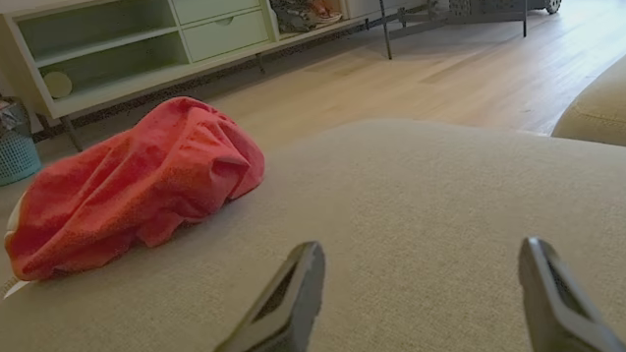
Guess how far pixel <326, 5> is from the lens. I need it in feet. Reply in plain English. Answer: 8.5 feet, roughly.
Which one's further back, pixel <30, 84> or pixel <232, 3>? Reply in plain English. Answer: Pixel <232, 3> is further.
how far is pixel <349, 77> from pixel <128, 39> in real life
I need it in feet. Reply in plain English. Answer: The distance is about 3.0 feet.
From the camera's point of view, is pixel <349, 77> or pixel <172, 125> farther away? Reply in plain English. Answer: Pixel <349, 77> lies farther out.
